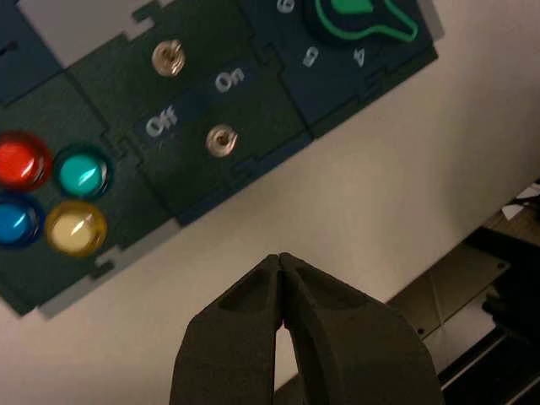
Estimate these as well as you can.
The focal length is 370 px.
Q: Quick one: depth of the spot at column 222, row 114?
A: Close to 21.4 cm.
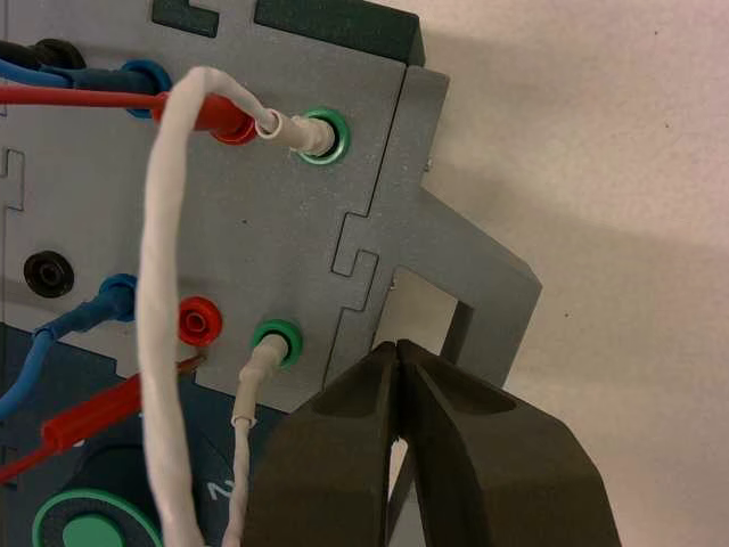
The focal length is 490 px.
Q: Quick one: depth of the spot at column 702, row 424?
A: Close to 21.1 cm.
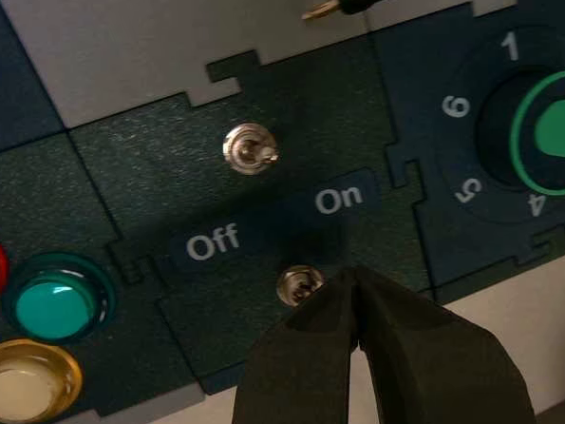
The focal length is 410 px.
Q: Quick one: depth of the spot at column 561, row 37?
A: Close to 13.8 cm.
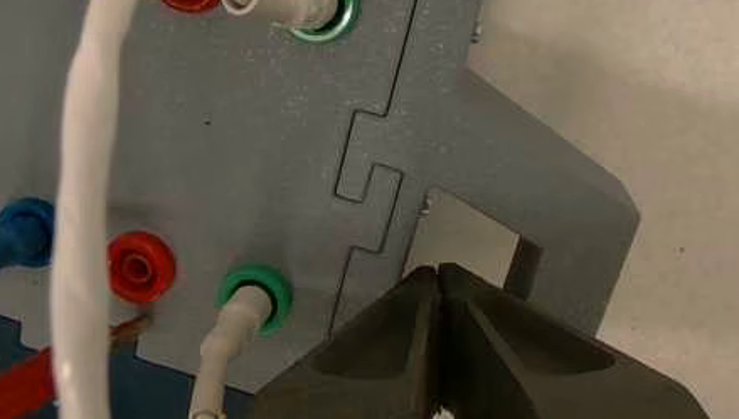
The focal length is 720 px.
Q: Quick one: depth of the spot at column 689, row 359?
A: Close to 21.8 cm.
